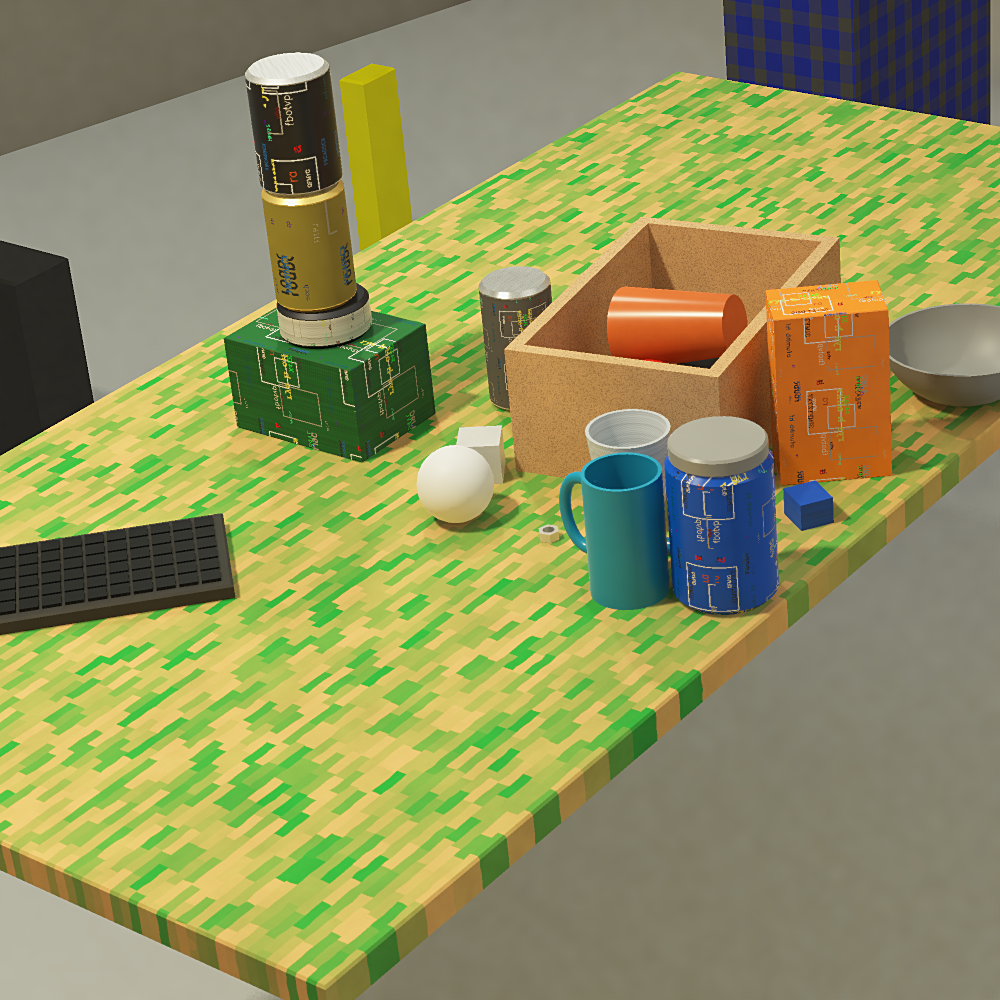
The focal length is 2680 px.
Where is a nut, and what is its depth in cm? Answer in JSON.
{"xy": [549, 533], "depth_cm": 226.5}
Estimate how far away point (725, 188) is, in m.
2.916
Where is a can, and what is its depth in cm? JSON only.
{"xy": [294, 124], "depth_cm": 232.8}
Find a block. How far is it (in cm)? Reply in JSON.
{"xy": [808, 505], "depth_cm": 223.9}
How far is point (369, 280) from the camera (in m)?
2.783
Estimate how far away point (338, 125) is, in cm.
553.5
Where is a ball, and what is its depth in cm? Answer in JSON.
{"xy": [455, 484], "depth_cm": 227.1}
